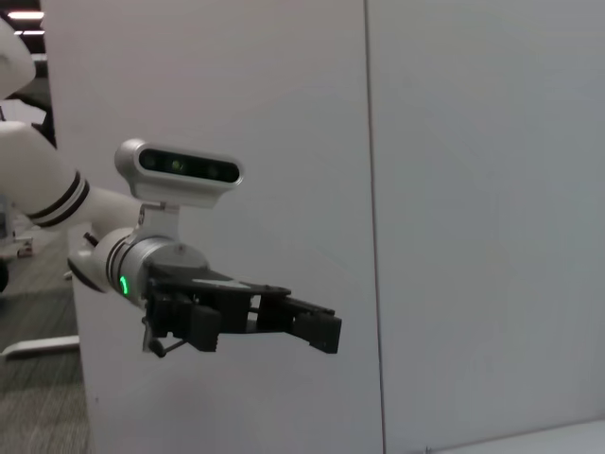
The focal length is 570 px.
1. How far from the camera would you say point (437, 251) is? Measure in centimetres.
88.7 cm.
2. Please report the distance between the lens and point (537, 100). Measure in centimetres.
89.7 cm.
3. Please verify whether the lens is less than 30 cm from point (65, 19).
No.
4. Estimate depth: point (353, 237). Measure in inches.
33.4 in.
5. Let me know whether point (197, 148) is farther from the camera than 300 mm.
Yes.
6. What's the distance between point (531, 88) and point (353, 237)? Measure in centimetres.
36.4 cm.
